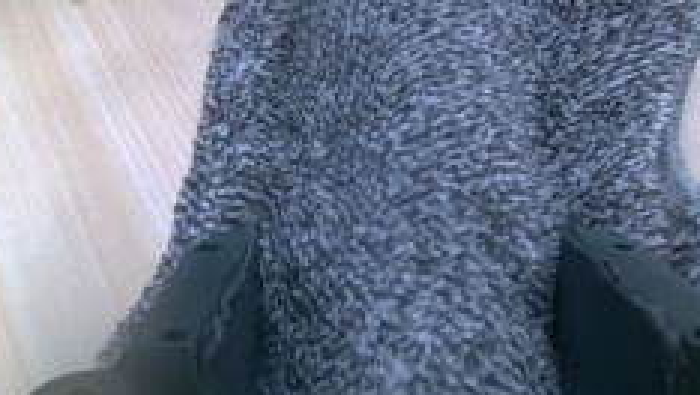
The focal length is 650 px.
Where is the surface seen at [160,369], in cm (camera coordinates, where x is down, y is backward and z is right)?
(1.7, -6.4, -1.9)

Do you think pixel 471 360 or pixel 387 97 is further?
pixel 387 97

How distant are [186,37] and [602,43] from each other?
106mm

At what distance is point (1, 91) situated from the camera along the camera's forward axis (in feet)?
0.561

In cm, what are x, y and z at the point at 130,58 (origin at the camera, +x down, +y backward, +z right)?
(-3.7, -17.5, -5.8)

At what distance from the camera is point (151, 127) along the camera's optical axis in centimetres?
15.9

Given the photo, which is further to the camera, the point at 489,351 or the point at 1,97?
the point at 1,97

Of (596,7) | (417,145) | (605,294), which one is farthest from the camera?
(596,7)

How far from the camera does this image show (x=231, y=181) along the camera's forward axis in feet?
0.369

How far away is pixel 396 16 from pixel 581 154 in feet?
0.145

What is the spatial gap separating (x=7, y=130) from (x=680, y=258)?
0.152 metres

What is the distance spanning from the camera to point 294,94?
0.127 m

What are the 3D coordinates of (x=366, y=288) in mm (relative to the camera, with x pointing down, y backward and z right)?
(13, -92, 2)

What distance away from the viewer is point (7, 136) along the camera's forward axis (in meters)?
0.161

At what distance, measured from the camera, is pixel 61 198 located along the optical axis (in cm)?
14.8

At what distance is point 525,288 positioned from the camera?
92mm

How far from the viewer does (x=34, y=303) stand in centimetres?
13.2

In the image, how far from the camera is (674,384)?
0.214 ft

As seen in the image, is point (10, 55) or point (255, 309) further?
point (10, 55)

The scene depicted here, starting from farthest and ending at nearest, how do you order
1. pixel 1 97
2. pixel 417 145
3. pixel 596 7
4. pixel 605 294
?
pixel 1 97 → pixel 596 7 → pixel 417 145 → pixel 605 294

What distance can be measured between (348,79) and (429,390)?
0.209 ft

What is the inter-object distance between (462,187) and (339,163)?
22mm

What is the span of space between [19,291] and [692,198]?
129 mm
